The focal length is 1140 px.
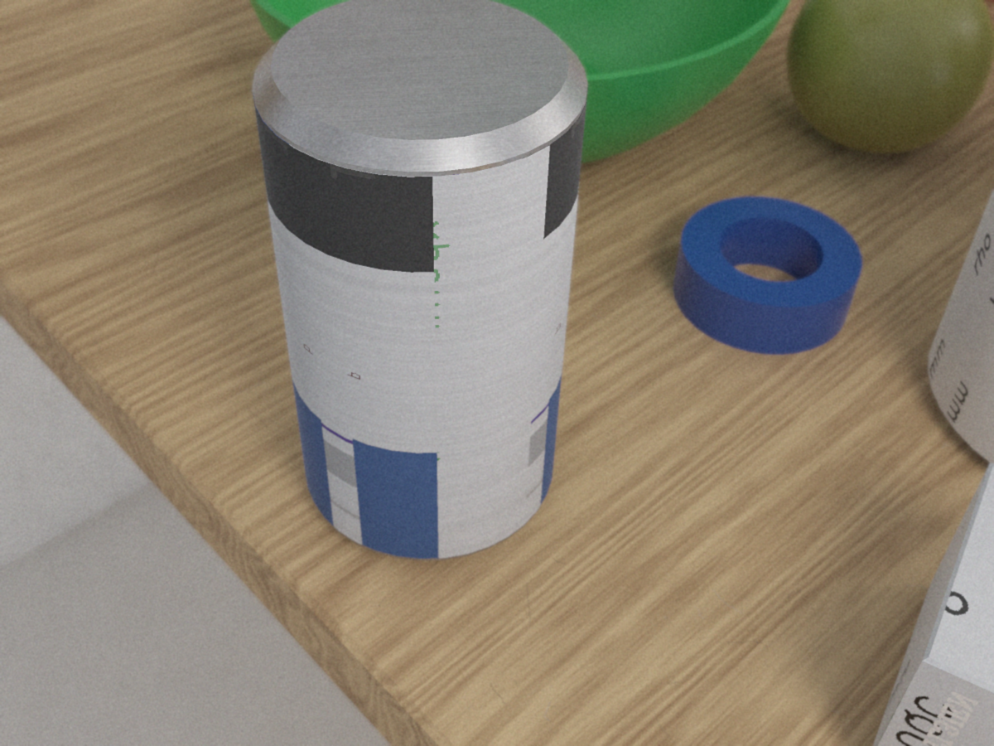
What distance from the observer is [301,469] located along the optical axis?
0.307m

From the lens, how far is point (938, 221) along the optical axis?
1.297 feet

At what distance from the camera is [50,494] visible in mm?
1322

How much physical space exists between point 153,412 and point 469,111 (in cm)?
15.6

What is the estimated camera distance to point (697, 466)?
1.021 feet

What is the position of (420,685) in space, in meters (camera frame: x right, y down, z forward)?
(-0.018, 0.071, 0.261)

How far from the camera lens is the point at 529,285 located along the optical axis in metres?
0.231

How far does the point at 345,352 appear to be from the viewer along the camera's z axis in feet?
0.779

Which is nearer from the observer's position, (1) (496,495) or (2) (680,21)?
(1) (496,495)

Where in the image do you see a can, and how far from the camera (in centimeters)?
[423,261], 21.6 centimeters

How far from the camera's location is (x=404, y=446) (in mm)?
252

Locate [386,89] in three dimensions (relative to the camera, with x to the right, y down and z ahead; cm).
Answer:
(-2.1, -5.3, 21.4)

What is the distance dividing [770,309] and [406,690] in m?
0.154

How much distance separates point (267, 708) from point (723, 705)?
40.67 inches

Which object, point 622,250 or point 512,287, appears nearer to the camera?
point 512,287

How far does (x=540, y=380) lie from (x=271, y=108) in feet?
0.279

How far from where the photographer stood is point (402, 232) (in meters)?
0.211
